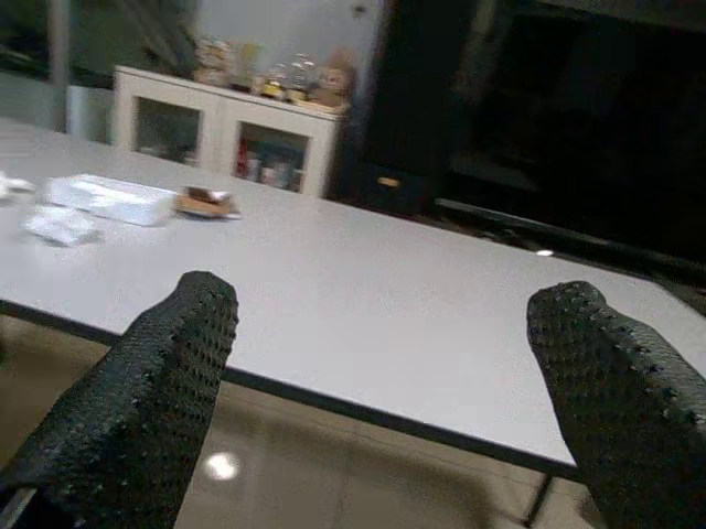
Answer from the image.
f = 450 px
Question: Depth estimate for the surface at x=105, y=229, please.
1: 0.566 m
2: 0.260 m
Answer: 1

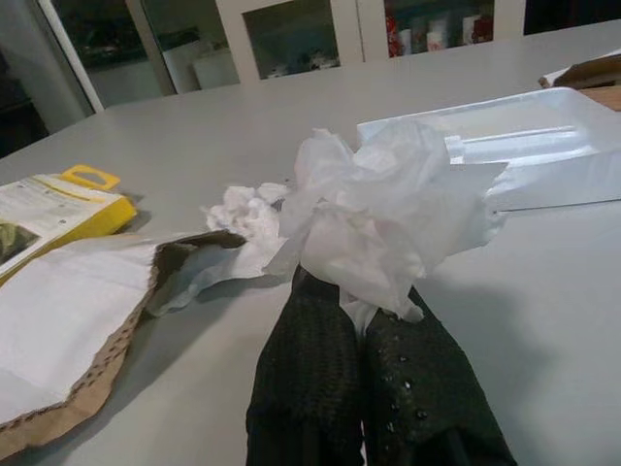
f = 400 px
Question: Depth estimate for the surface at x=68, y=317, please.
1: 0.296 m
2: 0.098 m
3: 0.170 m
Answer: 3

